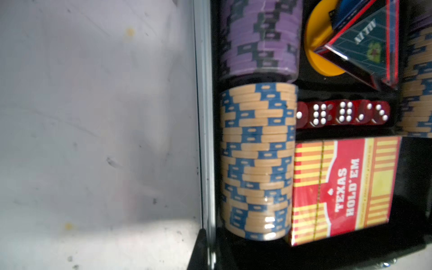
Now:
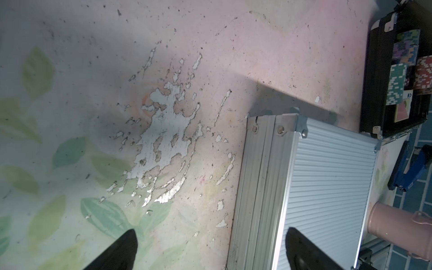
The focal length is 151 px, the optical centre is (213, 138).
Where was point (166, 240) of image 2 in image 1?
out of view
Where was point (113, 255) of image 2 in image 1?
on the gripper
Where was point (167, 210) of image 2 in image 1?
out of view
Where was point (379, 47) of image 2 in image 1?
out of view
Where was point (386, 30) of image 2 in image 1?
out of view
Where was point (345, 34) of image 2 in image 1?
out of view
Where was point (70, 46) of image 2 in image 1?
out of view
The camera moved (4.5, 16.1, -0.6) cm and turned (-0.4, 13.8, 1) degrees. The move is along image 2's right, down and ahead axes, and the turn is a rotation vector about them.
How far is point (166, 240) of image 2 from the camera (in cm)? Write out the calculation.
Same point in image 1: out of view, so can't triangulate
Depth ≈ 15.9 cm
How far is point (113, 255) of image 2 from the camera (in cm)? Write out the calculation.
Same point in image 1: it moves with the camera, so can't triangulate
Depth ≈ 6.8 cm
